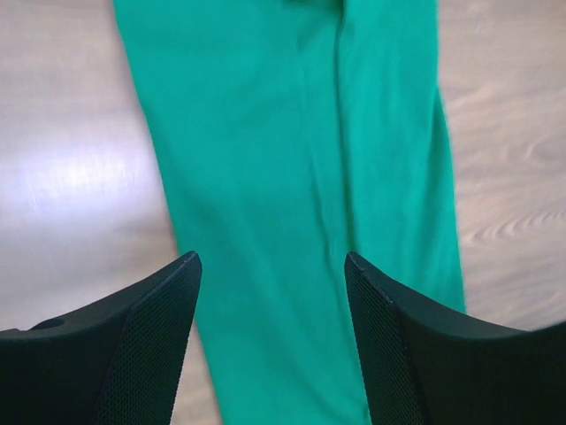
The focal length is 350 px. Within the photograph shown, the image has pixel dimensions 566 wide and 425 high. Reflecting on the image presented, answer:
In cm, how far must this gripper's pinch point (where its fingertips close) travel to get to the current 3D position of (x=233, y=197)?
10.4

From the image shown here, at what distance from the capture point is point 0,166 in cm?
20.3

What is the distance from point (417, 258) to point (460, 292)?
0.191 ft

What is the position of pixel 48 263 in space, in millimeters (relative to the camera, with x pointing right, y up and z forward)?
(-147, -29, 213)

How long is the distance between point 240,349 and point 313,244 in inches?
3.67

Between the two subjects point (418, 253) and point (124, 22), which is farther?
point (418, 253)

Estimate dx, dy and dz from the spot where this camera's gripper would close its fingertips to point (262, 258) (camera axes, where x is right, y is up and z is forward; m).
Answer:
(-0.010, -0.011, 0.103)

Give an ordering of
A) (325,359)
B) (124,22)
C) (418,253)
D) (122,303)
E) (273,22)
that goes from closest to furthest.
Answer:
(122,303) < (124,22) < (273,22) < (325,359) < (418,253)

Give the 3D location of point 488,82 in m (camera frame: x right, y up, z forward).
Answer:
(0.187, 0.123, 0.316)

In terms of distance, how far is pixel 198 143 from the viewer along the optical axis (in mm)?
234

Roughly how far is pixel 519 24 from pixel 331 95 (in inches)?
8.49

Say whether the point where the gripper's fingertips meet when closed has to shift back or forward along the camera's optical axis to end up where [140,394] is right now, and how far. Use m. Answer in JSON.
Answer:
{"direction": "back", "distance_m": 0.060}

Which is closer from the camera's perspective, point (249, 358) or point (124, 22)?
point (124, 22)

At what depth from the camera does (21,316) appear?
0.209 meters

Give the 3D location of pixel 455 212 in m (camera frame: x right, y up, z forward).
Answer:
(0.151, 0.004, 0.307)

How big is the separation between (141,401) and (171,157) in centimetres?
16.8

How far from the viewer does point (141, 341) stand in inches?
3.55

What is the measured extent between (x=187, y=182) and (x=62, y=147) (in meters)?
0.078

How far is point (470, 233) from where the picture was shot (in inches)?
12.43

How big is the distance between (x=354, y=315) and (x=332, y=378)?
0.172 metres

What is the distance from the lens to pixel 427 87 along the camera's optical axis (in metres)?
0.293

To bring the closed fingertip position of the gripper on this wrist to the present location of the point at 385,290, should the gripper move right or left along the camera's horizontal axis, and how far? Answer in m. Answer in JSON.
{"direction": "right", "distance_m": 0.035}

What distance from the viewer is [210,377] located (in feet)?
0.812

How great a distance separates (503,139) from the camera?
32.4 cm

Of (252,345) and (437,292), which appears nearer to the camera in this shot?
(252,345)

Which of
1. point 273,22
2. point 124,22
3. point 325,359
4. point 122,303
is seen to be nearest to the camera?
point 122,303

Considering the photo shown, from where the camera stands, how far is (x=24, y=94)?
205 millimetres
